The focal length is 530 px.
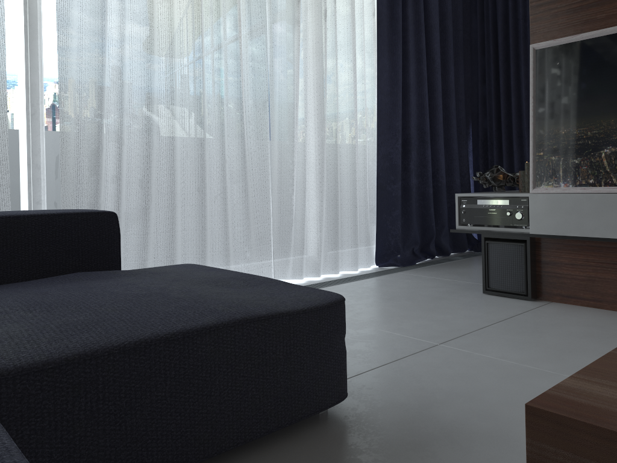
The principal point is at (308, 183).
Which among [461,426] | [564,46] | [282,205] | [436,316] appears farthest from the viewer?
[282,205]

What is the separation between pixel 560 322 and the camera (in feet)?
6.92

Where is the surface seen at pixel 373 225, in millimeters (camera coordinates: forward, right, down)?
(3600, 438, 278)

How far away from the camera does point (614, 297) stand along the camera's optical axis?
227 centimetres

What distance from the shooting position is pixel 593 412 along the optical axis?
1.72 feet

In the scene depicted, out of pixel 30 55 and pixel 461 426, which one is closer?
pixel 461 426

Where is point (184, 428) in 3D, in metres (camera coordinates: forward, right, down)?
(1.01, -0.23, 0.46)

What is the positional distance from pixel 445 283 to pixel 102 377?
237 centimetres

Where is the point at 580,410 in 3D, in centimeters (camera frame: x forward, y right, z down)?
(53, 27, 22)

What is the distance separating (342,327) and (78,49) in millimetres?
1764

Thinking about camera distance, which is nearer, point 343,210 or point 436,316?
point 436,316

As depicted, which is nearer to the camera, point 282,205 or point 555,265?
point 555,265

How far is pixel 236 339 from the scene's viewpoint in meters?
1.09

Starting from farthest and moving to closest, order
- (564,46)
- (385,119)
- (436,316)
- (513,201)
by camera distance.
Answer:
(385,119)
(513,201)
(564,46)
(436,316)

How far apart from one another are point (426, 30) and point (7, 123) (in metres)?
2.91

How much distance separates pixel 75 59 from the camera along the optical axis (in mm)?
2308

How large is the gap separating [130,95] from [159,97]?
5.6 inches

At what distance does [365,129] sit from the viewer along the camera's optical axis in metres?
3.50

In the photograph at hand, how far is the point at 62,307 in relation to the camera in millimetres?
1104

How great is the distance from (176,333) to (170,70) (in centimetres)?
182

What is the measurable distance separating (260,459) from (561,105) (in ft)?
6.63

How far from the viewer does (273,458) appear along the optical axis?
111 centimetres

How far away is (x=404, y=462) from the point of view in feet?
3.57
